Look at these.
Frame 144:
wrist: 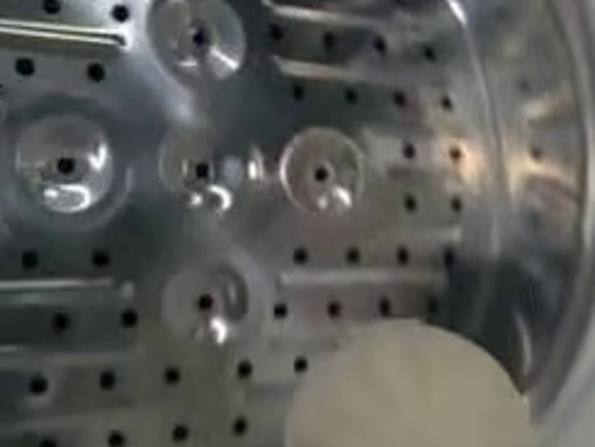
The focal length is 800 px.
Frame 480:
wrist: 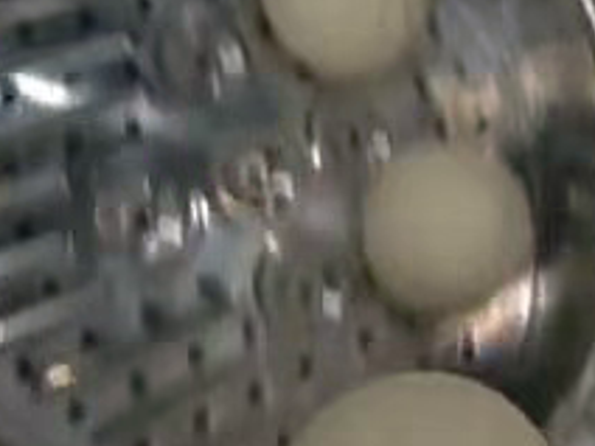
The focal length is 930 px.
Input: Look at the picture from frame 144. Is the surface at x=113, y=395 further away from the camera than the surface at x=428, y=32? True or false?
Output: false
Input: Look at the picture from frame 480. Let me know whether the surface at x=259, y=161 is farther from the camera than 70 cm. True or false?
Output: false
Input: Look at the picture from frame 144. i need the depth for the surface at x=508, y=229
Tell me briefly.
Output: Approximately 34.9 cm.
